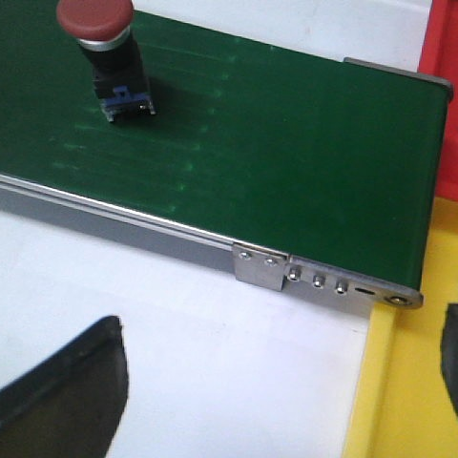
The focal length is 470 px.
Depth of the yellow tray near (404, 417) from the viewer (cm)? 30.2 cm
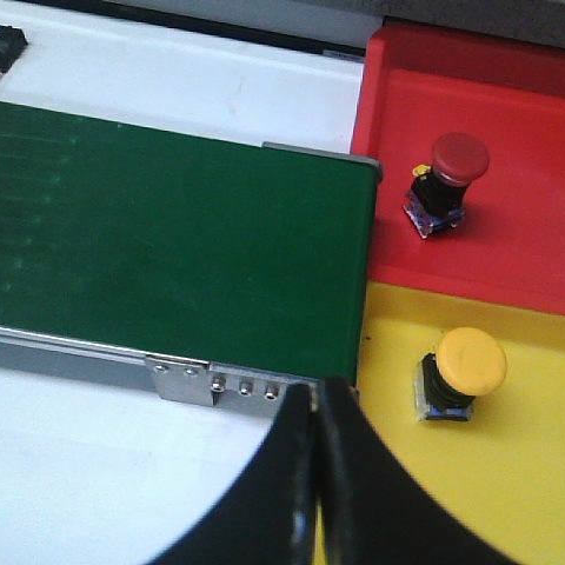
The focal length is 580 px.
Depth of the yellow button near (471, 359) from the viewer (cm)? 31.1 cm
